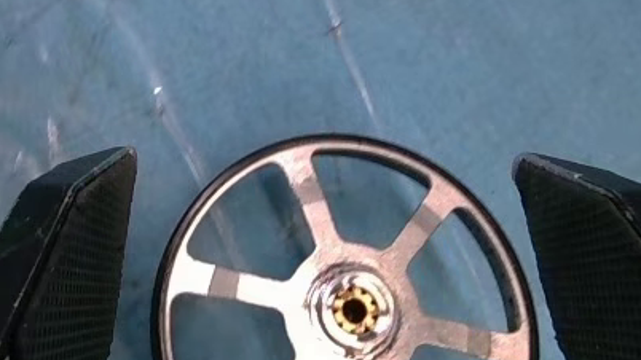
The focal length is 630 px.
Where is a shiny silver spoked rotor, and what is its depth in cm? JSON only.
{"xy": [351, 311], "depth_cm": 11.9}
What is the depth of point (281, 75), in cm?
17.7
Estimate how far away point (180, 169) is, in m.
0.155
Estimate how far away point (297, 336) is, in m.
0.115
